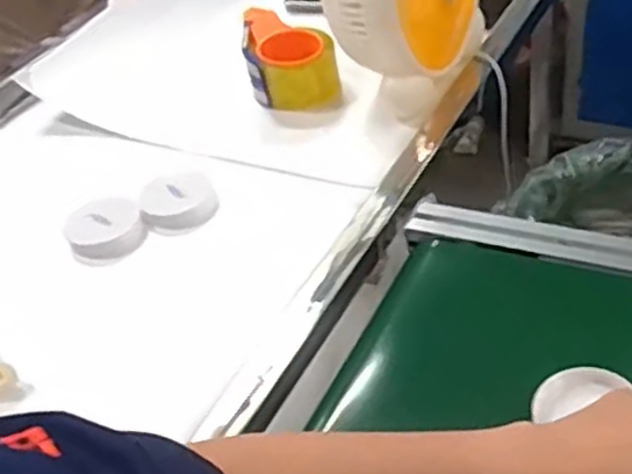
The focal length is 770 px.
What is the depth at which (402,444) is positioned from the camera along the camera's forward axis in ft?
1.392

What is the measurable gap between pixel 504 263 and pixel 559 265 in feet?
0.163

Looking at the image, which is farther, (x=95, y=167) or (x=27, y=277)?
(x=95, y=167)

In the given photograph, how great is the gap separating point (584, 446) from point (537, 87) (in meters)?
0.966

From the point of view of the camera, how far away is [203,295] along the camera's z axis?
2.813 feet

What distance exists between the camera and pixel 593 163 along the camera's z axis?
1232mm

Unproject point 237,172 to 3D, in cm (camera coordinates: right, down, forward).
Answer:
(-8.0, -6.5, 89.0)

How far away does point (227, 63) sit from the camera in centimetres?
116.0

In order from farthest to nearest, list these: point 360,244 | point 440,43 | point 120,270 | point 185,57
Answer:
point 185,57
point 440,43
point 120,270
point 360,244

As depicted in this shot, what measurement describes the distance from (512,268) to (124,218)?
1.336ft

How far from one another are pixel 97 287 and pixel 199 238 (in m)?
0.114

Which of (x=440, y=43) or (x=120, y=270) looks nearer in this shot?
(x=120, y=270)

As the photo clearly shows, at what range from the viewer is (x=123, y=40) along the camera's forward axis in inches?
44.79

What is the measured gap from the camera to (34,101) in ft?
3.628

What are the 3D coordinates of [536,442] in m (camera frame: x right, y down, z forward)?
(0.129, 0.119, 0.427)

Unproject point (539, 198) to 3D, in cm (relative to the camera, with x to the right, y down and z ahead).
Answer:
(35.3, -6.1, 119.7)

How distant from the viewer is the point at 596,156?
123.3cm

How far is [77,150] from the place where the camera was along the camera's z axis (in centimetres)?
98.9

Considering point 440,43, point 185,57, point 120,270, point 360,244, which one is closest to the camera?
point 360,244

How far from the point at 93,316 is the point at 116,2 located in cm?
54.1

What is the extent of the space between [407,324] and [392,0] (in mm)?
346

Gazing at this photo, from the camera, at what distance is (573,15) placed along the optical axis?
1.777 metres

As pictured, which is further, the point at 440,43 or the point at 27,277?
the point at 440,43
